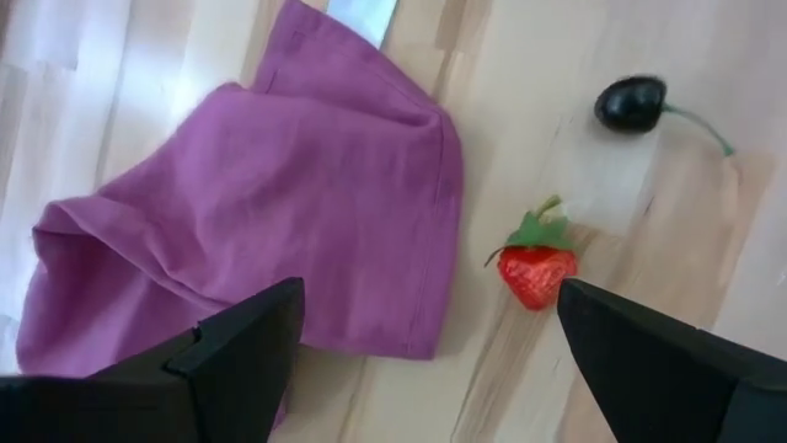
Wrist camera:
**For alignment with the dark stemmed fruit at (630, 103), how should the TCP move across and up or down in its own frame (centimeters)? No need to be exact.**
9 centimeters to the right, 5 centimeters up

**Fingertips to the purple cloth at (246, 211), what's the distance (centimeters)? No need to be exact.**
14 centimeters

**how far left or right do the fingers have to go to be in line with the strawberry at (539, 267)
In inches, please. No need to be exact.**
2 inches to the right

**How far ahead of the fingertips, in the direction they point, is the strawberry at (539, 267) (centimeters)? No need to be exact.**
6 centimeters

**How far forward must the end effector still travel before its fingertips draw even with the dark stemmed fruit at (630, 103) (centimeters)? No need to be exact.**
8 centimeters

